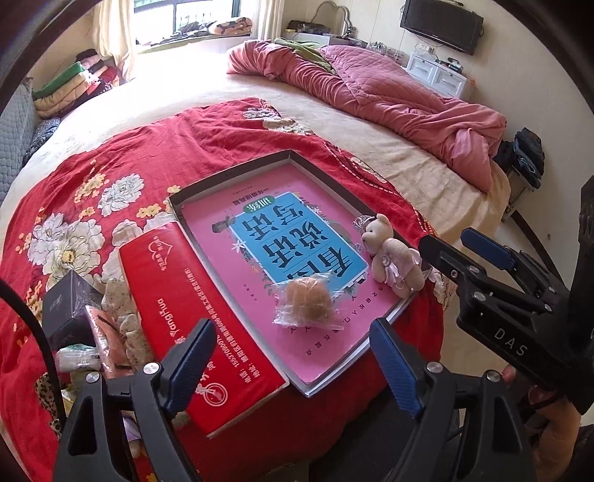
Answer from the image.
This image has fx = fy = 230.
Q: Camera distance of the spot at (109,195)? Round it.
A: The camera is 31 cm from the spot at (109,195).
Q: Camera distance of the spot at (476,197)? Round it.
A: The camera is 45 cm from the spot at (476,197).
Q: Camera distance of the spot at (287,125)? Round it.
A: The camera is 49 cm from the spot at (287,125).
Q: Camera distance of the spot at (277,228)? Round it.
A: The camera is 30 cm from the spot at (277,228).
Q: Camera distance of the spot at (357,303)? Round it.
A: The camera is 26 cm from the spot at (357,303).
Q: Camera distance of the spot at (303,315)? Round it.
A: The camera is 21 cm from the spot at (303,315).
